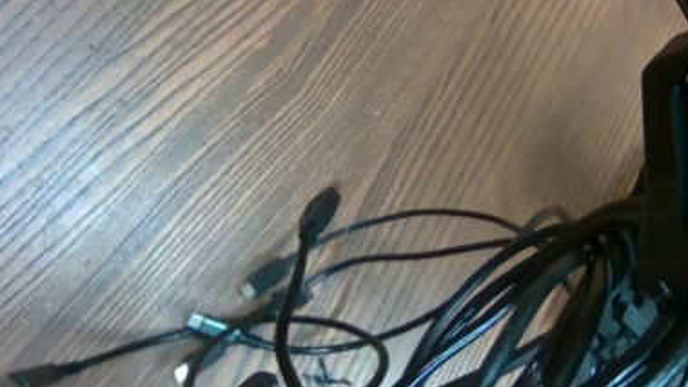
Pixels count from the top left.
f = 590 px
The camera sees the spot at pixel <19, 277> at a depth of 321 millimetres.
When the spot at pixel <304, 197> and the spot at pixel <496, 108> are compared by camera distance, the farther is the spot at pixel <496, 108>.
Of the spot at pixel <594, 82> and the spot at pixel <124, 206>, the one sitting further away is the spot at pixel <594, 82>.
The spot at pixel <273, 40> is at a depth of 395 millimetres.
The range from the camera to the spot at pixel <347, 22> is 419 millimetres.
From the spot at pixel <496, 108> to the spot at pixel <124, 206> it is 280 millimetres.
